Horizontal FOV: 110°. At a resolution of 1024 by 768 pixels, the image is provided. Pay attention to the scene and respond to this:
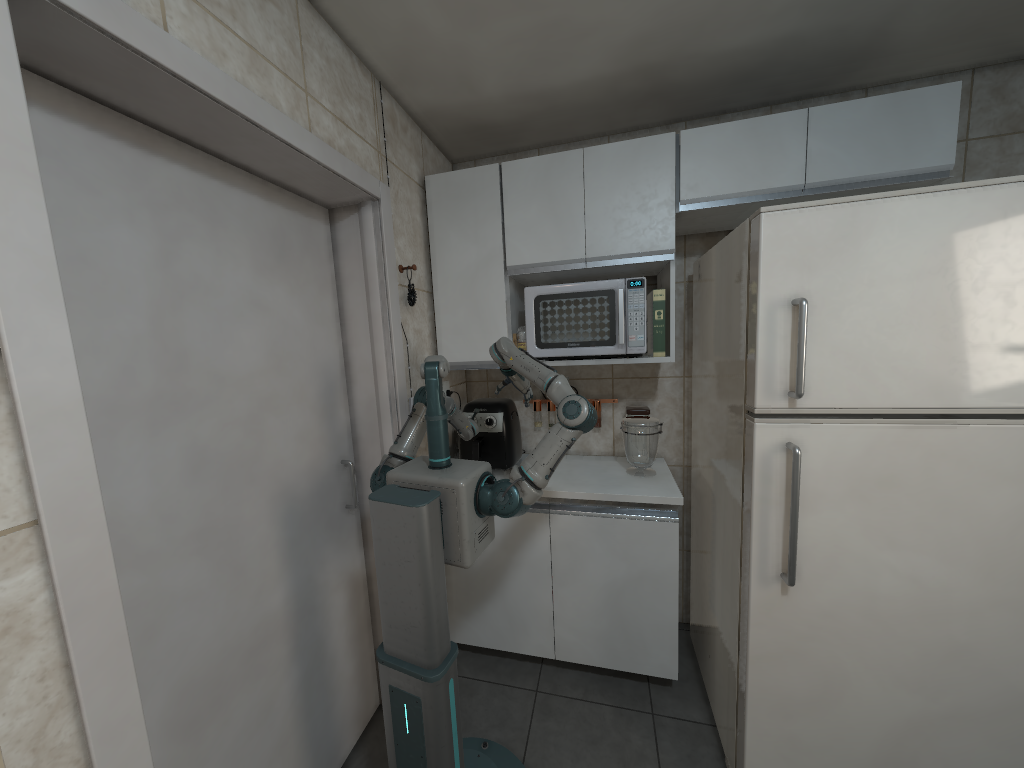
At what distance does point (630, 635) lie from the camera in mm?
1538

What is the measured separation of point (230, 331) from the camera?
98.0cm

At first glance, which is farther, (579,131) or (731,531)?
(579,131)

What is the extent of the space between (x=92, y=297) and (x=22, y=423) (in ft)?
1.190

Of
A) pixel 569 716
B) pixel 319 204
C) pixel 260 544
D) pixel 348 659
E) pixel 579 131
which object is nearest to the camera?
pixel 260 544

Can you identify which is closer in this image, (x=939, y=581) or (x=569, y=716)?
(x=939, y=581)

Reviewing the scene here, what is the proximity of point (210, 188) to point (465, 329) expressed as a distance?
94.2 cm

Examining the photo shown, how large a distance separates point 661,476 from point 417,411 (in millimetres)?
1121

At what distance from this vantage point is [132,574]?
768 millimetres

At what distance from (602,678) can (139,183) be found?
7.678ft

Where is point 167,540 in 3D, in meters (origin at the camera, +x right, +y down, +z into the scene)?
(-0.792, 0.360, 0.830)

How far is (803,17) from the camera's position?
1.135 metres

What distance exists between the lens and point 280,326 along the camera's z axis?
1.132 meters

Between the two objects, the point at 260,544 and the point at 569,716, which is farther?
the point at 569,716

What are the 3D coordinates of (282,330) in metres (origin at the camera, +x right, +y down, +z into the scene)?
(-0.724, -0.169, 1.139)

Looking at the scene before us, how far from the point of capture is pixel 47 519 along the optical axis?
508mm

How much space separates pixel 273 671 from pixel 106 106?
4.866ft

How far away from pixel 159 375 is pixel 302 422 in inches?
16.75

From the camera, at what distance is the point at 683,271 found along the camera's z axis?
173.7 cm

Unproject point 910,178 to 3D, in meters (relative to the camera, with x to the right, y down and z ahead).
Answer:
(1.334, -0.688, 1.209)

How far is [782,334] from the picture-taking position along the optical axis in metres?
0.950

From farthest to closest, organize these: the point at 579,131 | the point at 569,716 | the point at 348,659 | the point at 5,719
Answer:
1. the point at 579,131
2. the point at 569,716
3. the point at 348,659
4. the point at 5,719

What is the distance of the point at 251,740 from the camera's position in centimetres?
101.5
